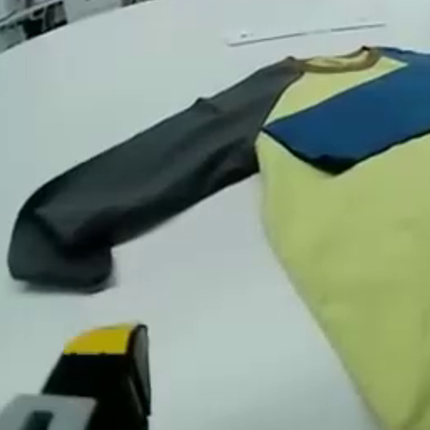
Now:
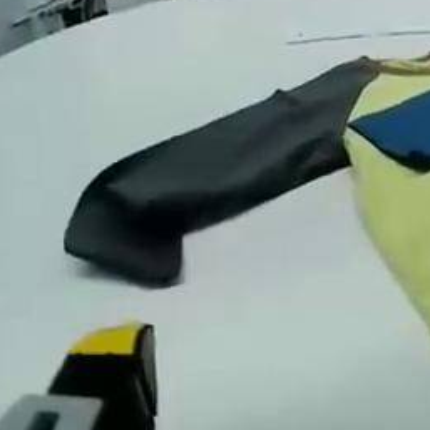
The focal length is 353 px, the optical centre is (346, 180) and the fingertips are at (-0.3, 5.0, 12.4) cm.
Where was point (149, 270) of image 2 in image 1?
[81, 282]
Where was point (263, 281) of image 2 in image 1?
[179, 292]
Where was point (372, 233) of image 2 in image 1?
[274, 242]
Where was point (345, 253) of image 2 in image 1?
[251, 264]
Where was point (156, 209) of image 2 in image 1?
[79, 227]
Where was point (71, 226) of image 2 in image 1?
[12, 245]
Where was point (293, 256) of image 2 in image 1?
[204, 267]
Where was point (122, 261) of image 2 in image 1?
[57, 276]
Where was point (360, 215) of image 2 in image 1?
[264, 223]
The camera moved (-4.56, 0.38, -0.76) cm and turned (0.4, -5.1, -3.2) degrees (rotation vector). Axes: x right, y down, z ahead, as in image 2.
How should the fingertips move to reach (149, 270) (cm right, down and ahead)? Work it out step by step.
Same point in image 1: (81, 282)
Lens distortion: too large to triangulate
Depth by eye ≈ 19.9 cm
Right of the camera ≈ -12.9 cm
Down from the camera ≈ 5.9 cm
Offset = (right, down, depth) - fingertips = (-12.9, 5.9, 19.9) - (-0.3, 5.0, 12.4) = (-12.6, 0.9, 7.5) cm
If I closed now, would that point be between the fingertips? no
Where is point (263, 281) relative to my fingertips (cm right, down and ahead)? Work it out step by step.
Same point in image 1: (179, 292)
Lens distortion: too large to triangulate
Depth by eye ≈ 20.5 cm
Right of the camera ≈ -5.1 cm
Down from the camera ≈ 6.2 cm
Offset = (right, down, depth) - fingertips = (-5.1, 6.2, 20.5) - (-0.3, 5.0, 12.4) = (-4.8, 1.2, 8.1) cm
If I closed now, would that point be between the fingertips? no
